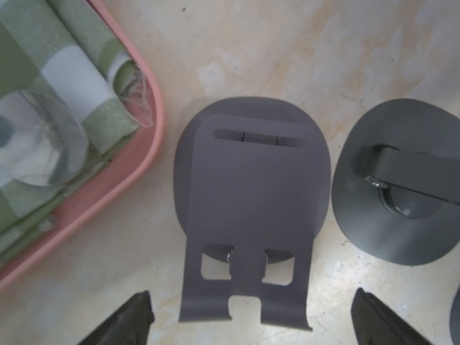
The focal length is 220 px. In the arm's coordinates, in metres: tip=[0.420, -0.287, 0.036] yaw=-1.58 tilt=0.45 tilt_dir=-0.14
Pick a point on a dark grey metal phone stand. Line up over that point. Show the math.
Dark grey metal phone stand: pixel (253, 162)
Spot straight below the gripper: (246, 296)
Gap right in the image ~ 0.003 m
Gap up in the image ~ 0.056 m
Image right, in the arm's axes = (cos(yaw), sin(yaw)) = (cos(-1.58), sin(-1.58)) = (-0.009, -1.000)
Image up, in the arm's axes = (-sin(yaw), cos(yaw)) = (1.000, -0.009)
Move = gap right * image right + gap up * image up = 0.003 * (-0.009, -1.000) + 0.056 * (1.000, -0.009) = (0.056, -0.004) m
New position = tip + move = (0.420, -0.287) + (0.056, -0.004) = (0.476, -0.291) m
Distance to move = sqrt(0.056**2 + (-0.004)**2) = 0.056 m
Lined up already (within 0.02 m)? 0.056 >= 0.02, so no
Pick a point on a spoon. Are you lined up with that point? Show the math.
Spoon: pixel (34, 135)
Spot straight below the gripper: (246, 296)
Gap right in the image ~ -0.088 m
Gap up in the image ~ 0.066 m
Image right, in the arm's axes = (cos(yaw), sin(yaw)) = (cos(-1.58), sin(-1.58)) = (-0.009, -1.000)
Image up, in the arm's axes = (-sin(yaw), cos(yaw)) = (1.000, -0.009)
Move = gap right * image right + gap up * image up = -0.088 * (-0.009, -1.000) + 0.066 * (1.000, -0.009) = (0.067, 0.087) m
New position = tip + move = (0.420, -0.287) + (0.067, 0.087) = (0.487, -0.200) m
Distance to move = sqrt(0.067**2 + 0.087**2) = 0.110 m
Lined up (within 0.02 m)? 0.110 >= 0.02, so no
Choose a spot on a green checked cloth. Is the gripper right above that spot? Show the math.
Green checked cloth: pixel (3, 45)
Spot straight below the gripper: (246, 296)
Gap right in the image ~ -0.100 m
Gap up in the image ~ 0.101 m
Image right, in the arm's axes = (cos(yaw), sin(yaw)) = (cos(-1.58), sin(-1.58)) = (-0.009, -1.000)
Image up, in the arm's axes = (-sin(yaw), cos(yaw)) = (1.000, -0.009)
Move = gap right * image right + gap up * image up = -0.100 * (-0.009, -1.000) + 0.101 * (1.000, -0.009) = (0.102, 0.099) m
New position = tip + move = (0.420, -0.287) + (0.102, 0.099) = (0.522, -0.188) m
Distance to move = sqrt(0.102**2 + 0.099**2) = 0.142 m
Lined up (within 0.02 m)? 0.142 >= 0.02, so no
